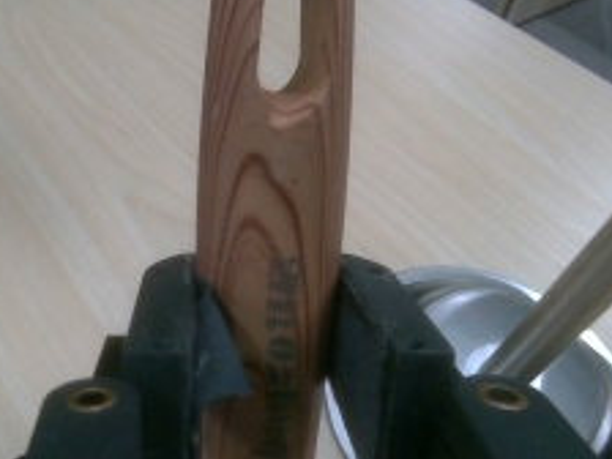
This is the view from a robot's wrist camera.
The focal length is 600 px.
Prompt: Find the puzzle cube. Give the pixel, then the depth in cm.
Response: No puzzle cube in view, so I can't say.

Prompt: Locate a single wooden handle with one point.
Response: <274, 249>

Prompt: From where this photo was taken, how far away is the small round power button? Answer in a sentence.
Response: I can't answer that: there isn't a small round power button in the photo.

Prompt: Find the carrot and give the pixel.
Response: The camera can't see the carrot from here.

